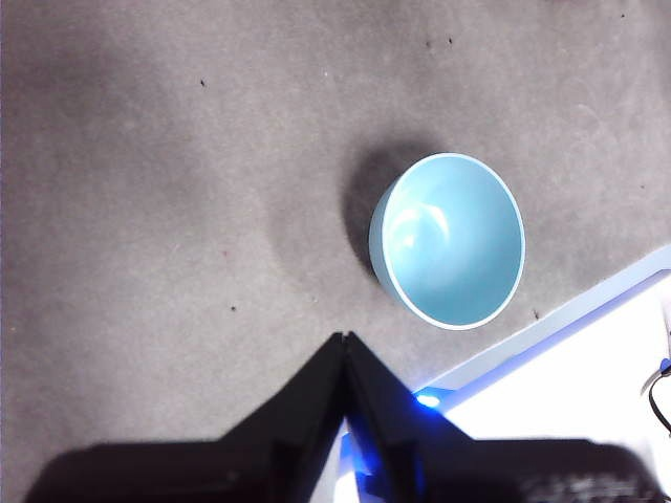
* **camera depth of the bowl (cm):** 37.6
